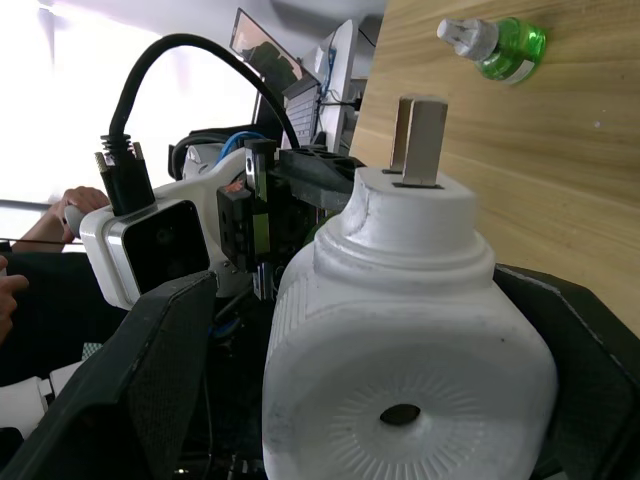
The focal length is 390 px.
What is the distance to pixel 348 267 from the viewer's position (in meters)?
0.069

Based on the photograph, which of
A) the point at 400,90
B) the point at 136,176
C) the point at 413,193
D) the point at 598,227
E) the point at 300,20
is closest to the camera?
the point at 413,193

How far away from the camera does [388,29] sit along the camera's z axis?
0.555m

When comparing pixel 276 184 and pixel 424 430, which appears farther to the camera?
pixel 276 184

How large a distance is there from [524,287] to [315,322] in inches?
1.79

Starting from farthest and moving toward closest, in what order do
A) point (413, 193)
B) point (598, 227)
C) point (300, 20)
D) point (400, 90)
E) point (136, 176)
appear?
point (300, 20)
point (400, 90)
point (598, 227)
point (136, 176)
point (413, 193)

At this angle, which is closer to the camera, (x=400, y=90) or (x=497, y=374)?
(x=497, y=374)

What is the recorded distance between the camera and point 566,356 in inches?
2.69

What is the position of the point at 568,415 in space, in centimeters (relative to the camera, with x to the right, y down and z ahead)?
(4.3, 3.1, 6.8)

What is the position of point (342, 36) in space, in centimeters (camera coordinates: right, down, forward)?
(4.1, -42.8, 80.9)

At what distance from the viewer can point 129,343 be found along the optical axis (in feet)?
0.208

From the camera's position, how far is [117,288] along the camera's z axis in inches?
6.04

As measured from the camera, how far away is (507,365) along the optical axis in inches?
2.68

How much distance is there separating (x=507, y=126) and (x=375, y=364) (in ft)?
1.008

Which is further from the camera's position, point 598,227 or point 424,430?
point 598,227

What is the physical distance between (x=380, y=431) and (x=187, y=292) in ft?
0.158

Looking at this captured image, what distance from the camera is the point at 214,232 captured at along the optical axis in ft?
0.590

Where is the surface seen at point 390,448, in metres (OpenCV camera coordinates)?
(0.014, 0.042, 0.079)

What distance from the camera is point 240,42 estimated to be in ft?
3.079

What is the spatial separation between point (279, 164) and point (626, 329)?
0.402 ft

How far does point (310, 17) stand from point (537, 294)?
0.923 meters

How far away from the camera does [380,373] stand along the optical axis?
0.070m
